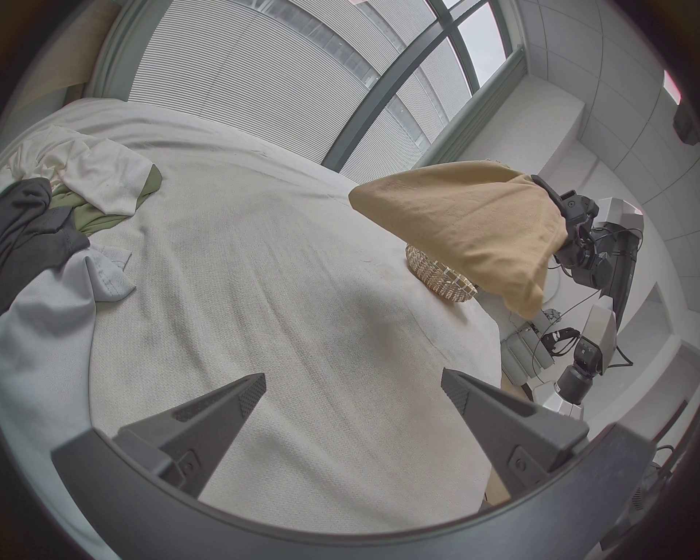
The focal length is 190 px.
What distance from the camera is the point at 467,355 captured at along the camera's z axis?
37.6 centimetres

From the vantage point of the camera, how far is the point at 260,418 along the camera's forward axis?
0.361ft

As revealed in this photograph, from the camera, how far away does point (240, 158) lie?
404mm

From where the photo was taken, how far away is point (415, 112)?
3.752 ft

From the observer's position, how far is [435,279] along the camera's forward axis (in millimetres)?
476

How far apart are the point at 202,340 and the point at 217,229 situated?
0.509 feet

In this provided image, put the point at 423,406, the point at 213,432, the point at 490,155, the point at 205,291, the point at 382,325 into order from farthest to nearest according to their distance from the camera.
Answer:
the point at 490,155, the point at 382,325, the point at 423,406, the point at 205,291, the point at 213,432

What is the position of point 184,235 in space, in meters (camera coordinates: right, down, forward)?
(-0.190, -0.052, 0.171)

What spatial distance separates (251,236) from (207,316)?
14.0 cm

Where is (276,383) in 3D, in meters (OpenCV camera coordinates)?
(-0.060, 0.085, 0.138)

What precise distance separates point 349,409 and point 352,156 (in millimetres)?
1532

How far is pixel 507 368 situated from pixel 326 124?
2.87 m

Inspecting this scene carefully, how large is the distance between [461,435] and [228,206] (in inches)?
19.26

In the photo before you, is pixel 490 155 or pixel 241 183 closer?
pixel 241 183

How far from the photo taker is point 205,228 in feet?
0.65

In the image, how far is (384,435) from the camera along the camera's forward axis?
15.0 centimetres

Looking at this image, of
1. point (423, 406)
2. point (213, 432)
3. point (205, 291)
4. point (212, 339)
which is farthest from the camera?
point (423, 406)

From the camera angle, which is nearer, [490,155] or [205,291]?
[205,291]

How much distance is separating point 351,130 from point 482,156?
4.614 feet

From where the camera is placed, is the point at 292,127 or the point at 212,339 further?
the point at 292,127

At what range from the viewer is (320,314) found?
0.731ft

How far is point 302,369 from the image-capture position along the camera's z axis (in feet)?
0.53

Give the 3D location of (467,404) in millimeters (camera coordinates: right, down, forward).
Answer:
(53, 56, 66)
